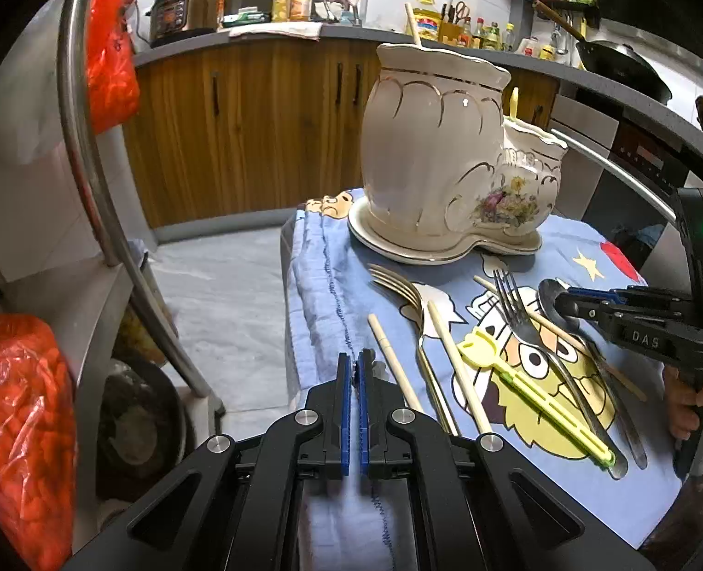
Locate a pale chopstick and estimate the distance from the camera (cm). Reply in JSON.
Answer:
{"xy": [395, 361], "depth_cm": 14.5}

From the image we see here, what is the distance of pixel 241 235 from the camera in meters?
1.073

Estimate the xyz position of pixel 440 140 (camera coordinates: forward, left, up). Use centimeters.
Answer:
(13.2, -4.7, 7.7)

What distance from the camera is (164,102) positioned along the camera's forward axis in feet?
2.058

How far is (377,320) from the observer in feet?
0.549

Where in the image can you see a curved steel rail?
(80, 148)

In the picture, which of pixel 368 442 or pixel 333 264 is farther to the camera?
pixel 333 264

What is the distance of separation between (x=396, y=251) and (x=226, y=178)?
939 millimetres

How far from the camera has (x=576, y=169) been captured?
0.463m

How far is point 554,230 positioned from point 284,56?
2.886ft

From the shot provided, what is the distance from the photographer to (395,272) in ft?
0.652

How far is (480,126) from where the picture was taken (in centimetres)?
12.7

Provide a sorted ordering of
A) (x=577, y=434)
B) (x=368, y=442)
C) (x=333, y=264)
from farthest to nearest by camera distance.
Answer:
(x=333, y=264)
(x=577, y=434)
(x=368, y=442)

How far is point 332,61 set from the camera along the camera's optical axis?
704 millimetres

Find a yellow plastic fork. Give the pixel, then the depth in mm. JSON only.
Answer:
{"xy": [531, 393], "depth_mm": 132}

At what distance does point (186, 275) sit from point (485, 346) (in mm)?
1007

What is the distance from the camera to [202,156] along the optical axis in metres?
0.817

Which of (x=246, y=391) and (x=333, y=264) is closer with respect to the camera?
(x=333, y=264)

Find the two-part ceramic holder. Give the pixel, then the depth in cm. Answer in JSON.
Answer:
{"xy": [429, 140], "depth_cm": 13.3}

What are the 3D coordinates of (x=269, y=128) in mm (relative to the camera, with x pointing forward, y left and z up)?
(821, 278, 529)

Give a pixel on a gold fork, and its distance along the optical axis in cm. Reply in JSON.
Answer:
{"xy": [402, 287], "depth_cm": 19.0}

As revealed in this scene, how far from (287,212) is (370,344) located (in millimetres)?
1018
